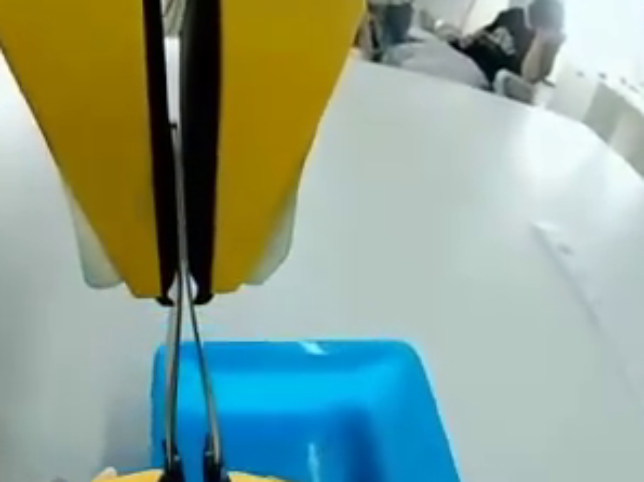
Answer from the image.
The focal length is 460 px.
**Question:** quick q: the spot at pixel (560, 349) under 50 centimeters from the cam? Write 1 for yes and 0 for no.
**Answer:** 1

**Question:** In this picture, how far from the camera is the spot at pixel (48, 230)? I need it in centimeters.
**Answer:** about 27.4 centimeters

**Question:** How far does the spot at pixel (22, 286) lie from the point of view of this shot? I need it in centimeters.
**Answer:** about 23.2 centimeters

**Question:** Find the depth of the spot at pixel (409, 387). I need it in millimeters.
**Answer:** about 204 millimeters

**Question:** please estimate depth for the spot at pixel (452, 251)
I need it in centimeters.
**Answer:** about 38.0 centimeters

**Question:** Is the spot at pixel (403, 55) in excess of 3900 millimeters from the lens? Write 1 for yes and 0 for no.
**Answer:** 0

